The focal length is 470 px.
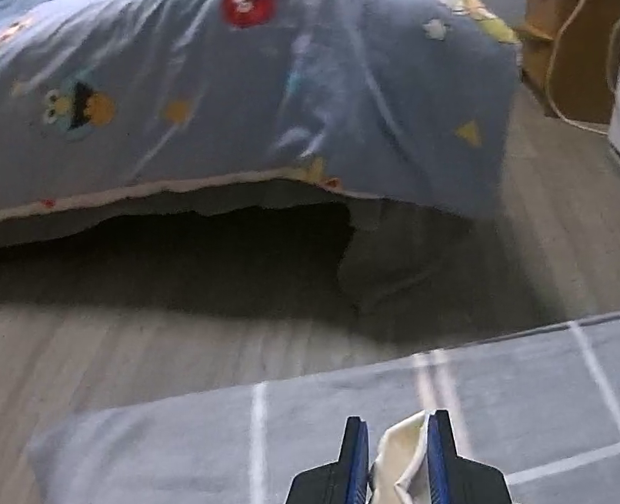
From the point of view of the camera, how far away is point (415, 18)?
0.525 meters

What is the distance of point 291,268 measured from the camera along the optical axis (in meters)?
0.829

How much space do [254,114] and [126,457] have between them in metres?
0.461

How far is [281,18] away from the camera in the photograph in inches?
22.28

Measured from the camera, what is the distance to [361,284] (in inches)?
29.11

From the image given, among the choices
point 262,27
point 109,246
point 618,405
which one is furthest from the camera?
point 109,246

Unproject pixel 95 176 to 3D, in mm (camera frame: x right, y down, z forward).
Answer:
(-358, -131, 722)

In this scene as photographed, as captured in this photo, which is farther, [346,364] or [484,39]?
[346,364]

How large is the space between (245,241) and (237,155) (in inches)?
11.35

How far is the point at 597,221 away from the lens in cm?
86.4

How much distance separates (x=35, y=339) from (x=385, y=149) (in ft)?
2.262

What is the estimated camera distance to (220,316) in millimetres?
751

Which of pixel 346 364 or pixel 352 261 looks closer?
pixel 346 364

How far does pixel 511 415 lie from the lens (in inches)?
11.10

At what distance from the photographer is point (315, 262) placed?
0.836 meters

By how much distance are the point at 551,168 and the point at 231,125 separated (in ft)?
2.729

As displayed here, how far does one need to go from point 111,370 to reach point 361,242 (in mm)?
438

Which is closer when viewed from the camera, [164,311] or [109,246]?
[164,311]

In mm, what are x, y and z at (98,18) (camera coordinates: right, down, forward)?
(-345, -368, 628)

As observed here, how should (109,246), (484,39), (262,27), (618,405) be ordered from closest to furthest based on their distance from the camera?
(618,405) → (484,39) → (262,27) → (109,246)

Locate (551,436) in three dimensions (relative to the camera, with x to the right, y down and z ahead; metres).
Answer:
(0.155, 0.119, 0.263)

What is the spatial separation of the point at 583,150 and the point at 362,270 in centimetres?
86.8

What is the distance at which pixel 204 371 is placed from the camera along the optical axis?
2.165 ft
